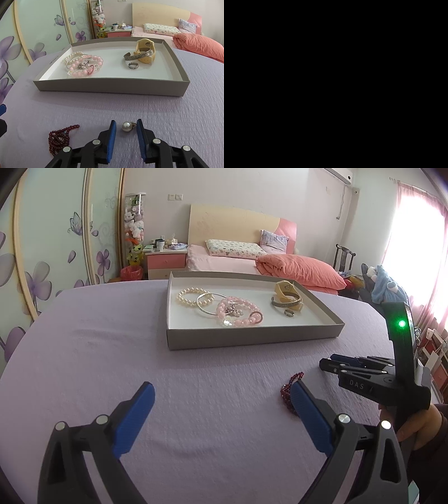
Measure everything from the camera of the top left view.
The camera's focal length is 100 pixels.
The desk @ <199, 122> from the pearl pendant @ <127, 126>, distance?
[1] 7.7 centimetres
[2] 16.9 centimetres
[3] 11.4 centimetres
[4] 5.2 centimetres
Answer:
3
Find the true width of the pearl pendant @ <127, 126>.
Answer:
1.4 centimetres.
Let me know the depth of the desk @ <199, 122>.
[1] 23.0 centimetres
[2] 43.5 centimetres
[3] 12.2 centimetres
[4] 6.5 centimetres
Answer:
3
What's the camera's distance to the pearl pendant @ <127, 126>?
[1] 5.8 centimetres
[2] 11.9 centimetres
[3] 1.4 centimetres
[4] 2.8 centimetres
Answer:
2
